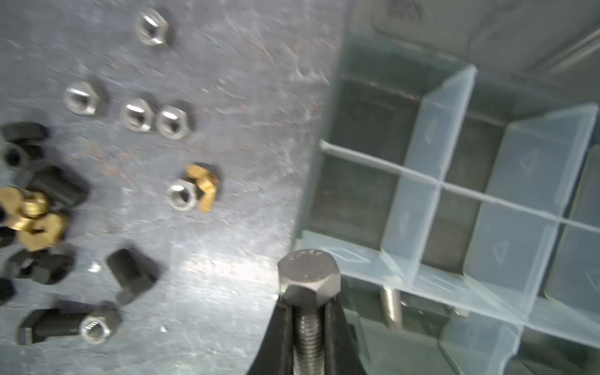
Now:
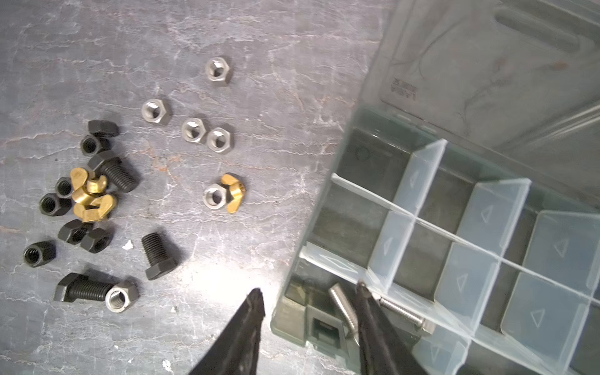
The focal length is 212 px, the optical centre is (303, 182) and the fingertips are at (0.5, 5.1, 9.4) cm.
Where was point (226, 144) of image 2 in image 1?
[182, 126]
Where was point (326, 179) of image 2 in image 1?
[317, 151]
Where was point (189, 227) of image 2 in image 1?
[161, 235]
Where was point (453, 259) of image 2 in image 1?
[485, 223]
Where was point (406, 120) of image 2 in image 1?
[414, 50]
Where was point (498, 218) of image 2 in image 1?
[548, 166]
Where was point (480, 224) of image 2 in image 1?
[522, 177]
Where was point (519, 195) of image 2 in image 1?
[581, 130]
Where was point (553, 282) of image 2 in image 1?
out of view
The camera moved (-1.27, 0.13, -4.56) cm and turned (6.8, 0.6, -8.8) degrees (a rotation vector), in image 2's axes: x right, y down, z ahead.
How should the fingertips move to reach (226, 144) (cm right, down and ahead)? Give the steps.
In image 1: (182, 126)
Lens distortion: small
Without the rotation = (182, 126) rotated by (-6.8, -0.6, 8.8) degrees = (190, 134)
Disparity in x = 190 - 226 = -36 px
Pixels from centre = 190 - 303 = -113 px
Depth = (focal length * move right - pixels from centre * move ahead) / disparity = (212 * (-1.27) - (-113) * (-4.56)) / (-36) = (-269.24 - 515.28) / (-36) = -784.52 / (-36) = 21.8 cm
Right of the camera ~ -8.0 cm
Down from the camera ~ -3.7 cm
Offset = (right, down, depth) - fingertips = (-8.0, -3.7, 21.8) - (0.5, 5.1, 9.4) = (-8.5, -8.8, 12.4) cm
Would closing now pinch that exact spot? no
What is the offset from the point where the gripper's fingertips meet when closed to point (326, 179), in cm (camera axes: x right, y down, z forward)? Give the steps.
In image 1: (317, 151)
Lens distortion: small
Without the rotation = (317, 151) rotated by (-6.8, -0.6, 8.8) degrees = (317, 179)
Disparity in x = 317 - 326 = -9 px, too small to triangulate
Estimated depth ~ 22.6 cm
Right of the camera = (x - centre x) * depth / focal length = (326 - 303) * 22.6 / 212 = 2.5 cm
Down from the camera = (y - centre y) * depth / focal length = (179 - 182) * 22.6 / 212 = -0.3 cm
Offset = (right, down, depth) - fingertips = (2.5, -0.3, 22.6) - (0.5, 5.1, 9.4) = (2.0, -5.4, 13.2) cm
Would closing now pinch that exact spot? no
